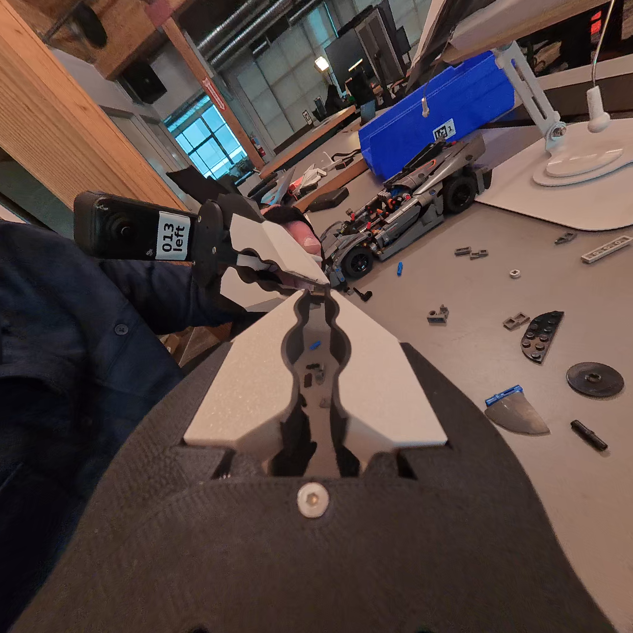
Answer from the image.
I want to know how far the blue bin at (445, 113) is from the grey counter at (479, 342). about 0.536 meters
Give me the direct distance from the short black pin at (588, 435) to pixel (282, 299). about 0.184 meters
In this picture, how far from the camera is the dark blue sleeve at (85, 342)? about 0.305 meters
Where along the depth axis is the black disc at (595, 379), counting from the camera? about 0.160 meters
